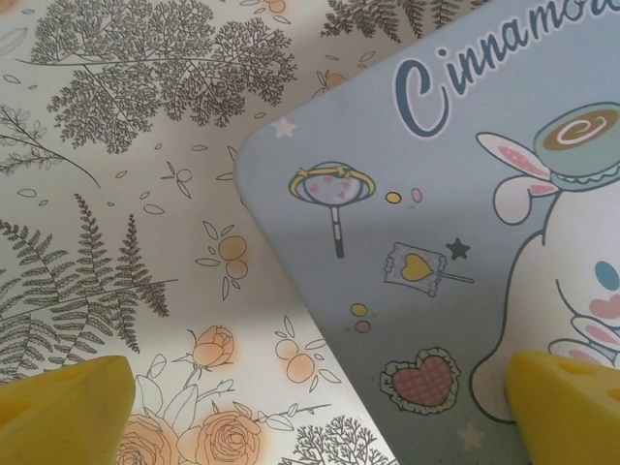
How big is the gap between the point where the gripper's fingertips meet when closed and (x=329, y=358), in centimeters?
7.5

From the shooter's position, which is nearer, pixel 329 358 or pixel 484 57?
pixel 484 57

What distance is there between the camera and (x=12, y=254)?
170mm

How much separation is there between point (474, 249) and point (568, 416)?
0.042m

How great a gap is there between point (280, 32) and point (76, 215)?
134 millimetres

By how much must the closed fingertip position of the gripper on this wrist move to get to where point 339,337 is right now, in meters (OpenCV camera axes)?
(0.005, -0.008, 0.001)

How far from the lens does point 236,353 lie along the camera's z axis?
0.165 meters

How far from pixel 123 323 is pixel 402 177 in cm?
13.7

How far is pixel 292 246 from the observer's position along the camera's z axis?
0.098 metres

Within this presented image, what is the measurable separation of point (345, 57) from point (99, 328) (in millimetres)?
174

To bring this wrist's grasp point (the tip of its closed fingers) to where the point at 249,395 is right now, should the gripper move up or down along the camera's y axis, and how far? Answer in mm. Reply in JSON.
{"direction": "down", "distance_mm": 36}

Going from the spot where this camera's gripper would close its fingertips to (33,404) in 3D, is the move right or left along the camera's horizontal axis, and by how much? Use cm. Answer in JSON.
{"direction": "left", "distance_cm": 5.4}

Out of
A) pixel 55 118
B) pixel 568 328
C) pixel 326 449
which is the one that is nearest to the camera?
pixel 568 328

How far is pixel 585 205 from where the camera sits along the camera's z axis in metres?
0.102

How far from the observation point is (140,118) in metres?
0.182

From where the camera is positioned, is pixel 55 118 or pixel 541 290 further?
pixel 55 118

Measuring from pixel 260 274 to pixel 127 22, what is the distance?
0.480ft

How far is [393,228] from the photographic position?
0.100 m

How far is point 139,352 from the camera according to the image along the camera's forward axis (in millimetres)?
164

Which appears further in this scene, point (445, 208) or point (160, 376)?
point (160, 376)

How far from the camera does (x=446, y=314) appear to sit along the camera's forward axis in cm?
9.6

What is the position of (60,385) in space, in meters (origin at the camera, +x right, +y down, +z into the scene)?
(-0.051, 0.031, 0.075)

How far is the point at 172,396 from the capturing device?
0.530ft

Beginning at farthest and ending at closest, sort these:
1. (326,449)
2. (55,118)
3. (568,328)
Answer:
(55,118) > (326,449) > (568,328)

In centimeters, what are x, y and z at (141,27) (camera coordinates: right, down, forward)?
(-8.8, -10.5, 19.1)

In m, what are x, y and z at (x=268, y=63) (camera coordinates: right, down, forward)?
(-0.022, -0.085, 0.189)

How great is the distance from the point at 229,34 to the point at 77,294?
0.145 meters
